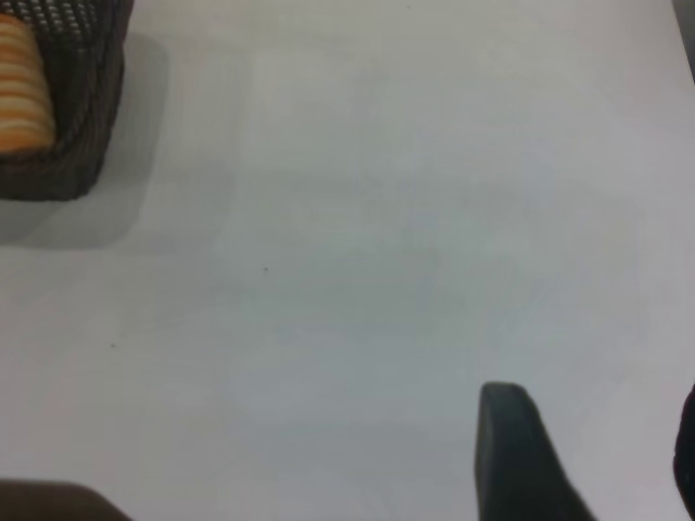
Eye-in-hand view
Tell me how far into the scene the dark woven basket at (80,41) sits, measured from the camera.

52.9 centimetres

